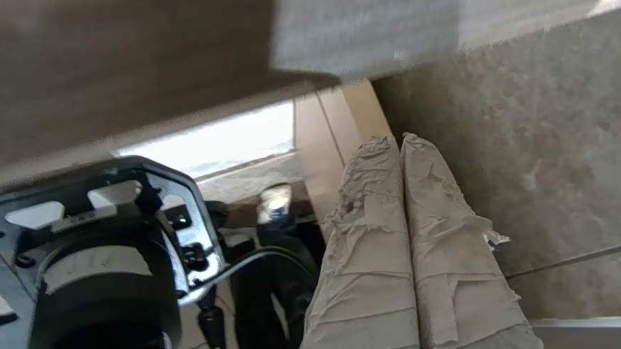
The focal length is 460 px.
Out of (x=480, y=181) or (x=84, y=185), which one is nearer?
(x=84, y=185)

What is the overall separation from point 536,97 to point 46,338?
420 mm

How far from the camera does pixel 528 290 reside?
535 millimetres

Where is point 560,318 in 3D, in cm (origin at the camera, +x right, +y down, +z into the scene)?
(28.2, 16.3, 48.1)

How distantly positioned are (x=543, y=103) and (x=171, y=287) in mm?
350

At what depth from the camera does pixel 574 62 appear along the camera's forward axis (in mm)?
346

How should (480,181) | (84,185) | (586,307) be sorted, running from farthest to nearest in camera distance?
(480,181) → (586,307) → (84,185)

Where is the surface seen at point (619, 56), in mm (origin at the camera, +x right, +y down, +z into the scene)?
(219, -84, 299)

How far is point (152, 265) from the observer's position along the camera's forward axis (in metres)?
0.313

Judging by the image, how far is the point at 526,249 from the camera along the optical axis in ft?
1.670

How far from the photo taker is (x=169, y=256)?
1.131 ft

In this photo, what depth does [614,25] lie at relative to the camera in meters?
0.296

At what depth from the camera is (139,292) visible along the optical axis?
0.938ft

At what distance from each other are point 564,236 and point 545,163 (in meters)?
0.076

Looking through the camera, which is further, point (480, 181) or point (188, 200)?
point (480, 181)

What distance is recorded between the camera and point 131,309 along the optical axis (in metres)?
0.279

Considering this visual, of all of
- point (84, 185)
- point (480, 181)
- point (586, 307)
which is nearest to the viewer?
point (84, 185)

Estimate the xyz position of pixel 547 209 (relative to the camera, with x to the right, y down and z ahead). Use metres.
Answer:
(0.244, 0.036, 0.443)

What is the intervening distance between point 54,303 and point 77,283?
15mm

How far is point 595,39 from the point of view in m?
0.317

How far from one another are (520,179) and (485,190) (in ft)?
0.303

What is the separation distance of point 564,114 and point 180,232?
0.335 m
